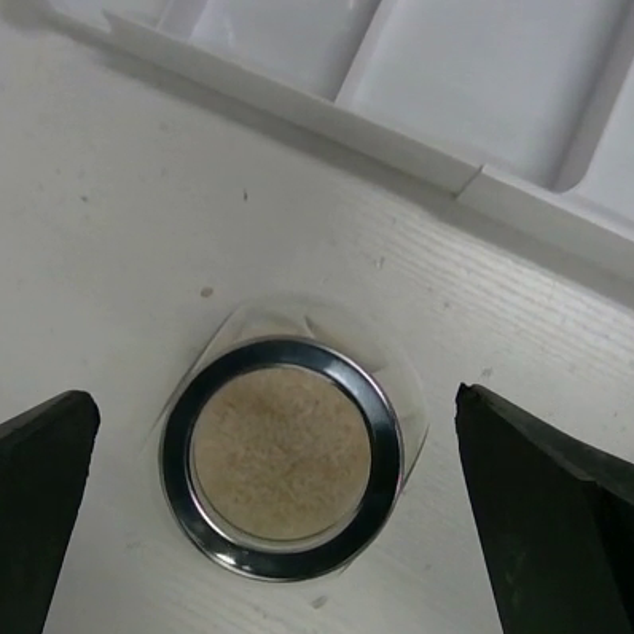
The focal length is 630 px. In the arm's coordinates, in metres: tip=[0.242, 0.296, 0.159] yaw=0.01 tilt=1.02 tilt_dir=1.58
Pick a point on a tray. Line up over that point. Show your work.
Tray: pixel (596, 88)
Going straight down, the gripper lands at: (287, 406)
Offset right in the picture ≈ 0.142 m
Offset up in the picture ≈ 0.142 m
Picture right, in the arm's axes = (cos(yaw), sin(yaw)) = (cos(0.01), sin(0.01)) = (1.000, 0.010)
Picture up, in the arm's axes = (-sin(yaw), cos(yaw)) = (-0.010, 1.000)
Move = offset right × picture right + offset up × picture up = 0.142 × (1.000, 0.010) + 0.142 × (-0.010, 1.000) = (0.141, 0.143) m
New position = tip + move = (0.242, 0.296) + (0.141, 0.143) = (0.383, 0.439) m
Distance to move = √(0.141² + 0.143²) = 0.201 m
Lined up before moving (within 0.02 m)? 0.201 ≥ 0.02, so no
